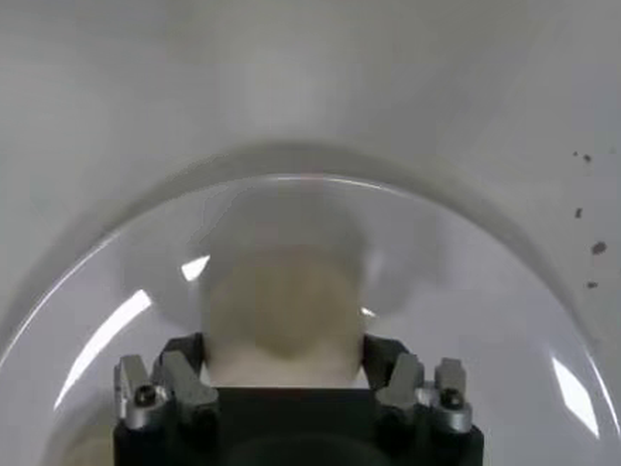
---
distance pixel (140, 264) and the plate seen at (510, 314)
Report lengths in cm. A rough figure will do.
Roughly 19 cm.
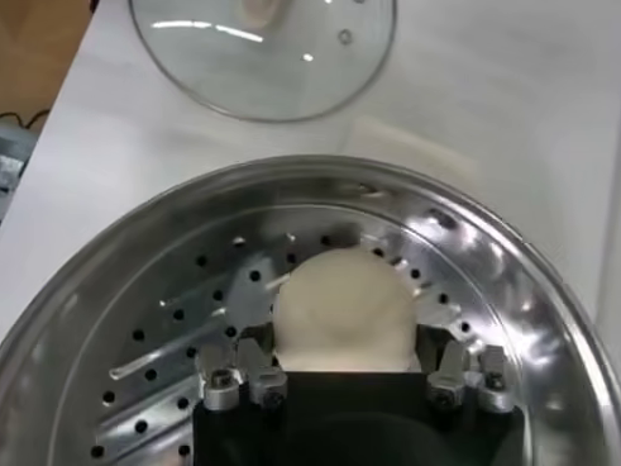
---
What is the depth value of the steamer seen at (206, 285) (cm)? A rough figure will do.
Roughly 25 cm.
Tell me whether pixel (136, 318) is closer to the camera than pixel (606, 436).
No.
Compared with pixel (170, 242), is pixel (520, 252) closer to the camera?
Yes.
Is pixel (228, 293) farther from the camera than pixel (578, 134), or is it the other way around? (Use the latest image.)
Pixel (578, 134).
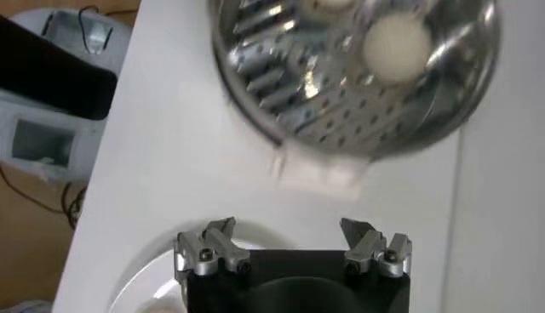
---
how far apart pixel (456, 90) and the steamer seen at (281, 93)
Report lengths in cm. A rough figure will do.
Roughly 18 cm.
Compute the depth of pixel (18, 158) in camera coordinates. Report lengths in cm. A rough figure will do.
Roughly 84 cm.
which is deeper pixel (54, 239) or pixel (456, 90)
Pixel (54, 239).
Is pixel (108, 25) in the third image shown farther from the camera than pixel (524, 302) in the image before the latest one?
Yes.
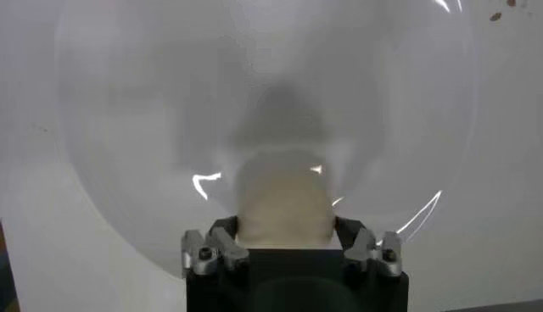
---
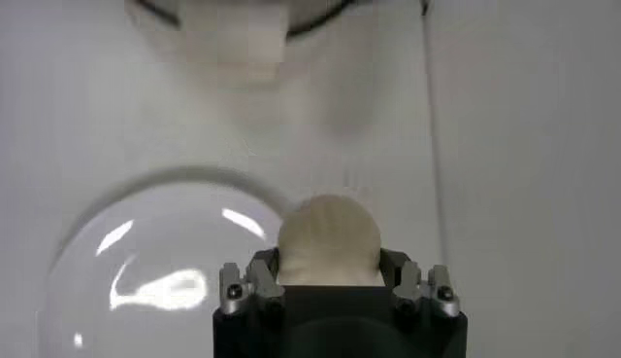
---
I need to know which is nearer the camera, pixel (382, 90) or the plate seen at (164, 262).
The plate seen at (164, 262).
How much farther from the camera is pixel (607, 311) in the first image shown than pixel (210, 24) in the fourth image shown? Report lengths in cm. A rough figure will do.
5 cm.
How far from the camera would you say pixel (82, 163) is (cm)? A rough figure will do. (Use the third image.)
Roughly 86 cm.
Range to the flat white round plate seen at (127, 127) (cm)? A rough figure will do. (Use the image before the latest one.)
Roughly 23 cm.
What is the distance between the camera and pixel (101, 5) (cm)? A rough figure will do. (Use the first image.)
Roughly 24 cm.
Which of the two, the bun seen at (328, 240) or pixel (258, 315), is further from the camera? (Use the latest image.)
The bun seen at (328, 240).
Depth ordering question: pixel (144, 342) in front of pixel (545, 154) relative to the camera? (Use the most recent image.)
Yes.
